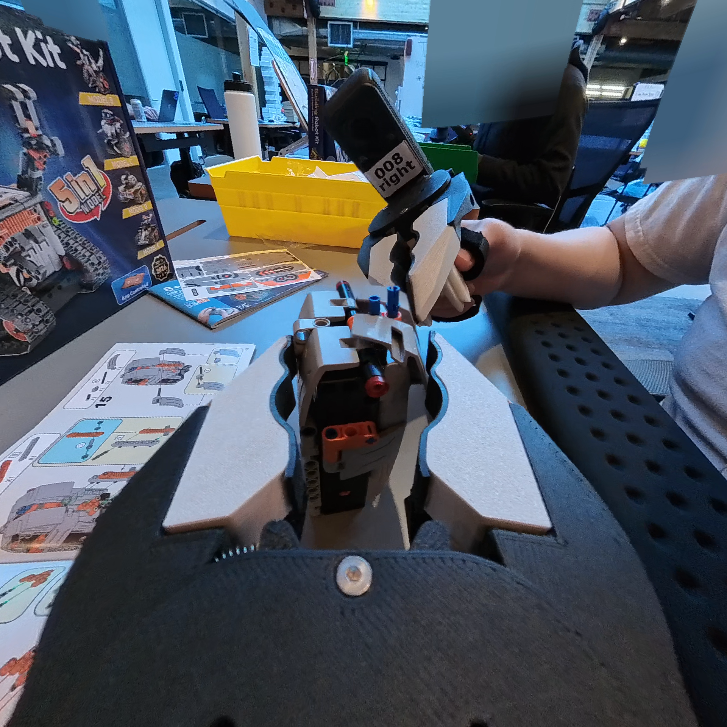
- Which is the more distant of the spot at pixel [312, 422] and the spot at pixel [384, 113]?
A: the spot at pixel [384, 113] B: the spot at pixel [312, 422]
- A
- Say which is more distant from the camera: the spot at pixel [241, 370] or the spot at pixel [579, 157].
A: the spot at pixel [241, 370] B: the spot at pixel [579, 157]
- B
- Tell me how far it is between the spot at pixel [339, 453] and the spot at pixel [312, 422].
A: 4 cm B: 2 cm
- B
- How far does the spot at pixel [339, 453] lie from the point of view of this shot?
A: 7 cm B: 13 cm
- B
- Quick one: depth of the spot at pixel [278, 479]?
A: 12 cm B: 7 cm
- B
